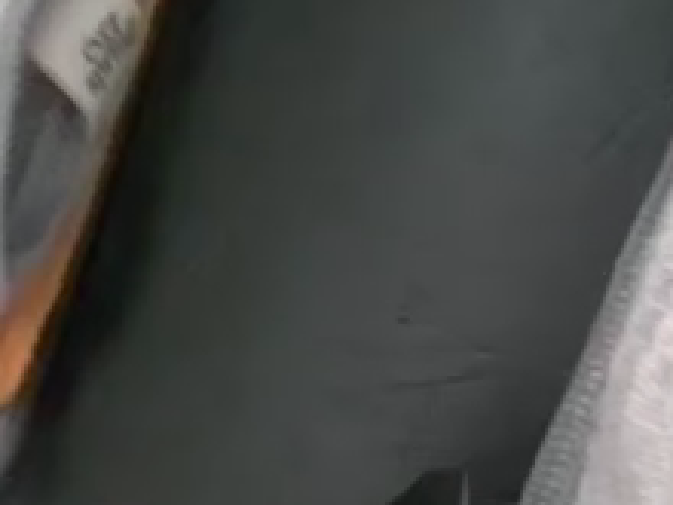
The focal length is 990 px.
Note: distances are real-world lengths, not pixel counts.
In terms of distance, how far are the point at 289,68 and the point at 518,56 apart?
1.87 inches

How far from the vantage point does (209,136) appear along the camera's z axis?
213mm

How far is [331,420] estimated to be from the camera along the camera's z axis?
0.19 m

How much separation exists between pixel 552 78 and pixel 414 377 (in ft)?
0.22

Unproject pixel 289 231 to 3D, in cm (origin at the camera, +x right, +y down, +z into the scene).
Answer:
(-0.8, -0.4, 20.5)

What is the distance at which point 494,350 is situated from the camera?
0.19 metres

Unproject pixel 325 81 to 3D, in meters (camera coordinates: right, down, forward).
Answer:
(-0.001, -0.035, 0.212)

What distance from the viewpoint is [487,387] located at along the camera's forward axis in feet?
0.62

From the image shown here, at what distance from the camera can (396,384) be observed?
0.633ft

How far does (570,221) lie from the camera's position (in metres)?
0.20

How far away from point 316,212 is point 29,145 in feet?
0.17

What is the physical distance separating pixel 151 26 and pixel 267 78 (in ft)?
0.08

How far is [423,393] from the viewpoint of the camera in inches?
7.54

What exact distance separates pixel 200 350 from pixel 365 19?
0.08 meters

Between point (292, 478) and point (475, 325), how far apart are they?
0.151 ft

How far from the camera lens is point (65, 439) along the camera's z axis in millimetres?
201

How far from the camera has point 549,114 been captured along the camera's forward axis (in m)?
0.20

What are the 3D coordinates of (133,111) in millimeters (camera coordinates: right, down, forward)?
(-39, -27, 210)
